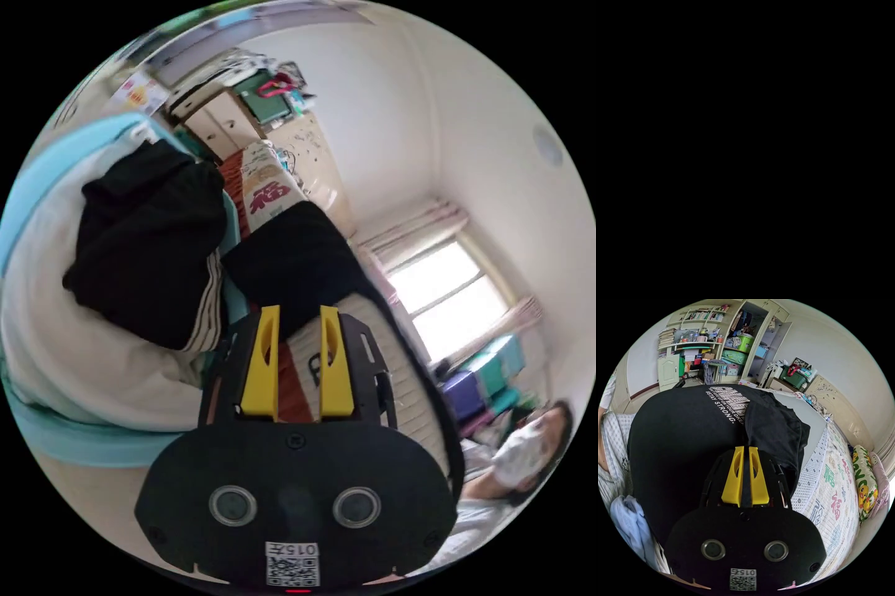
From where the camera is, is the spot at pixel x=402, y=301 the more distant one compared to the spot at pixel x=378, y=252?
no

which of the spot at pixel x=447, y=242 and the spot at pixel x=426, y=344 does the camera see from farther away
the spot at pixel x=447, y=242

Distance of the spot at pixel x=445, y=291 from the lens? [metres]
2.36 m

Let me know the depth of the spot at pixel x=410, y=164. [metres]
2.18 m

